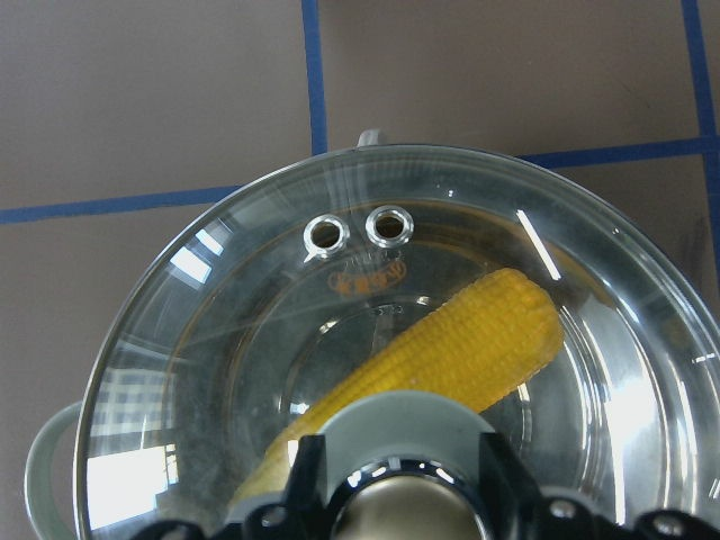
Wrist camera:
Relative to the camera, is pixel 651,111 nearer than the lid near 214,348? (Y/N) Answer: N
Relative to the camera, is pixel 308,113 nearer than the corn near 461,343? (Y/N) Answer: N
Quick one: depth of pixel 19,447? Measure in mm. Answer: About 334 mm.
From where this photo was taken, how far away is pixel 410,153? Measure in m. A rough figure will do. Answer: Depth: 0.22 m.
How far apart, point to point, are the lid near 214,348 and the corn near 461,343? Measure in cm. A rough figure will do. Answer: Estimated: 12 cm.
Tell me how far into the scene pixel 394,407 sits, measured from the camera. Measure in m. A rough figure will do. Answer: 0.16 m.
